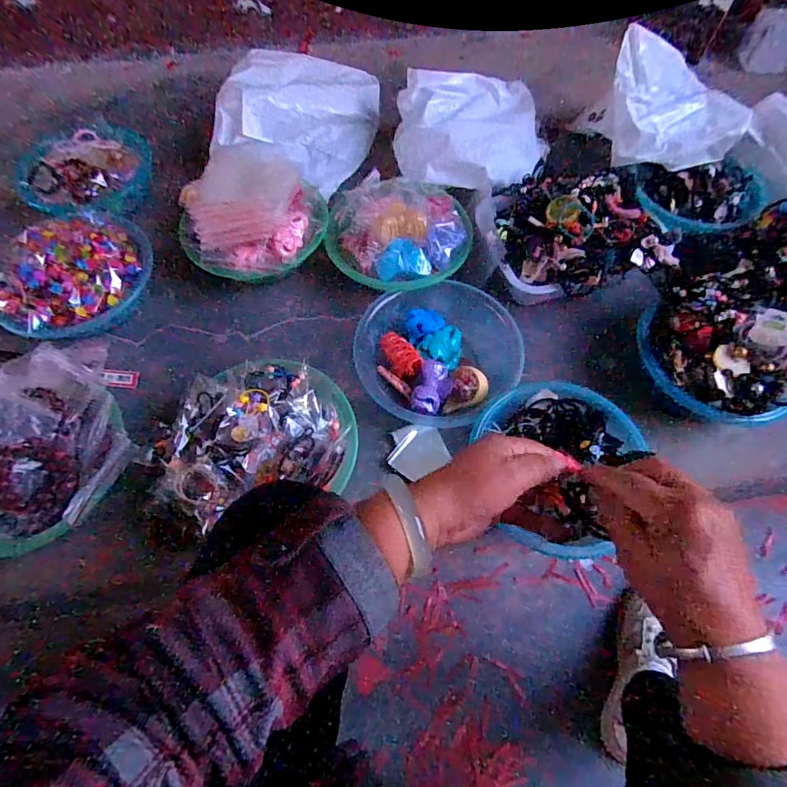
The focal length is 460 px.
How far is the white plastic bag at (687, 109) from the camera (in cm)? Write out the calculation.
Endpoints: (636, 23), (636, 163)
Real span ≈ 24.6 cm
Span in pixels = 163 − 23 = 140 px
Distance from the camera = focal length × real span / span in pixels = 460 × 24.6 / 140 = 80.8 cm
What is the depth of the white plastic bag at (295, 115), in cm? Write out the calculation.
Endpoints: (222, 85), (372, 146)
Real span ≈ 31.2 cm
Span in pixels = √((372 − 222)² + (146 − 85)²) = 162 px
Distance from the camera = focal length × real span / span in pixels = 460 × 31.2 / 162 = 88.6 cm
